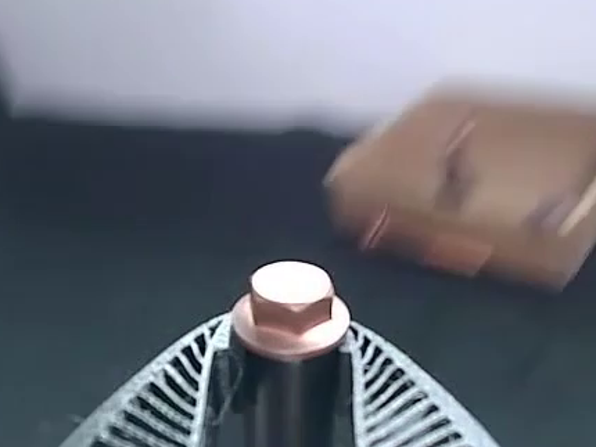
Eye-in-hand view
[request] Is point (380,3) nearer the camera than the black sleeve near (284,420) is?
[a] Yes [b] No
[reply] [b] No
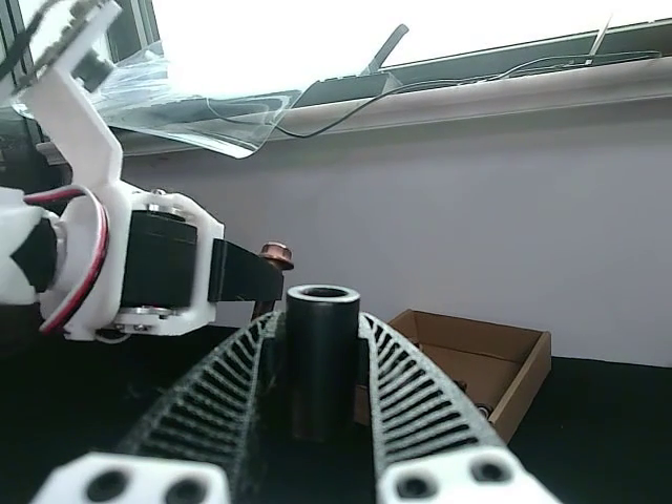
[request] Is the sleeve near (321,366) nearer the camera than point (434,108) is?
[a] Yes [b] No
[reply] [a] Yes
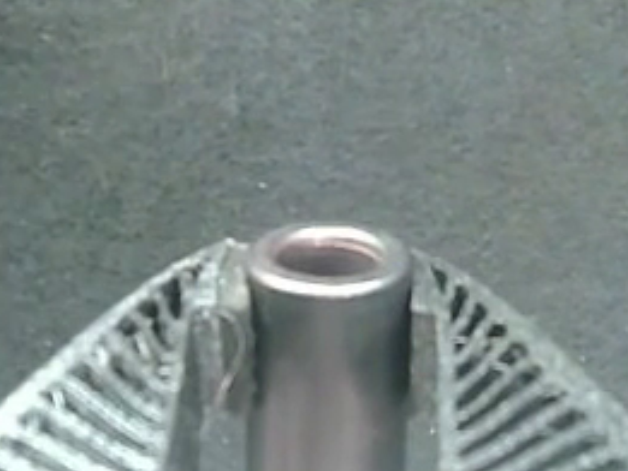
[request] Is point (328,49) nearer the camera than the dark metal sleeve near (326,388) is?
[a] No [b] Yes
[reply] [a] No
